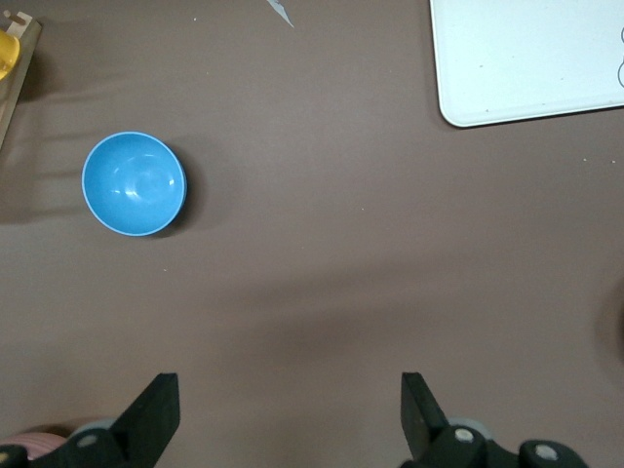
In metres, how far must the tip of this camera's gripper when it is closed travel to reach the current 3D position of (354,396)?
0.45

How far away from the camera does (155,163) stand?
0.52m

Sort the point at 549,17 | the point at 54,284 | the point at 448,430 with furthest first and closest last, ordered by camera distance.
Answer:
the point at 54,284 → the point at 549,17 → the point at 448,430

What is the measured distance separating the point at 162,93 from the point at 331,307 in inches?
15.26

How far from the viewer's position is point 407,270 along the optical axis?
1.805 feet

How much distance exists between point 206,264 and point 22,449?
0.46m

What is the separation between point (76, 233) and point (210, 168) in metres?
0.22

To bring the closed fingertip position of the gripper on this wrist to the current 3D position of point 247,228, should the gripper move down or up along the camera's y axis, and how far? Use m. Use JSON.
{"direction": "up", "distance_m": 0.076}

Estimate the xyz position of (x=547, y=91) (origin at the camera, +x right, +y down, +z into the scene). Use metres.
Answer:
(0.320, -0.203, 0.515)

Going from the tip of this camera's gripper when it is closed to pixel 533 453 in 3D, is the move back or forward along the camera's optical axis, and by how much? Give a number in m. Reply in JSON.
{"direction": "back", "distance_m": 0.070}

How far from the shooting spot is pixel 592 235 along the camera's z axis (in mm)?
540

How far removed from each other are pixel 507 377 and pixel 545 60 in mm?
458

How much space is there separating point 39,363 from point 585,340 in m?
0.83

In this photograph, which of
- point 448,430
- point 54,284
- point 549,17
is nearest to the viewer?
point 448,430

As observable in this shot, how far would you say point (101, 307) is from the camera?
56.4 centimetres

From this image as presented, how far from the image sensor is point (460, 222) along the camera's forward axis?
541 mm

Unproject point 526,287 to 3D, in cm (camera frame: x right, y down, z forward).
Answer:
(31.0, 7.2, 55.1)

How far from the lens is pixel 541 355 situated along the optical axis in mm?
563

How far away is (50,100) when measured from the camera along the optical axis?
0.53m

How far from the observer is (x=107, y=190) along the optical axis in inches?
19.98

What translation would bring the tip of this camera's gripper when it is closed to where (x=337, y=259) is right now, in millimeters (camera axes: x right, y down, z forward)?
(43, -31, 385)

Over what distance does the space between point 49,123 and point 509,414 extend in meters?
0.81

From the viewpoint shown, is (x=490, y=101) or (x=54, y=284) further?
(x=54, y=284)

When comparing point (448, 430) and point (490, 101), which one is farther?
point (490, 101)

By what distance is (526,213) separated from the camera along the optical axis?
1.763 feet

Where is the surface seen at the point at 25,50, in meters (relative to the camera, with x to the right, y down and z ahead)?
(-0.388, -0.252, 0.503)
